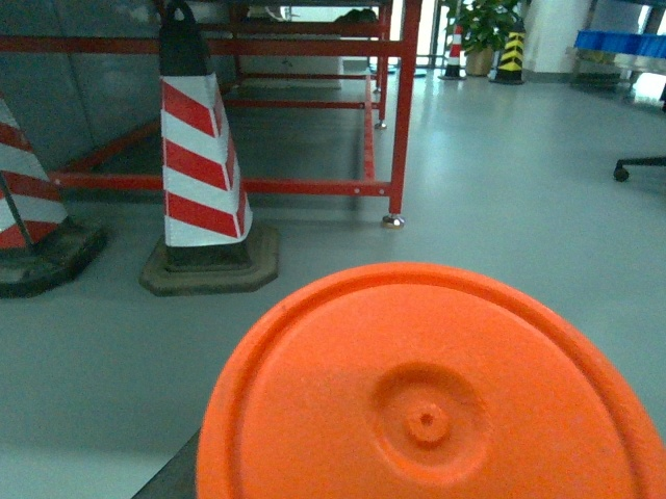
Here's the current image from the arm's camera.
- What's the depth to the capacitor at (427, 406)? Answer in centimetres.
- I'd estimate 8.1 centimetres.
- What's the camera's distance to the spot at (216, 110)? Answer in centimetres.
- Depth: 101.1 centimetres.
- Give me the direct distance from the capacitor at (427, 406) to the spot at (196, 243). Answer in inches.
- About 43.2 inches.
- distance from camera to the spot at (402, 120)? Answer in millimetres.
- Approximately 1245 millimetres.
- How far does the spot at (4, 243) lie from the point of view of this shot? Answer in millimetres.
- Maybe 1063 millimetres.
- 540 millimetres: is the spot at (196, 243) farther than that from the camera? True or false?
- True
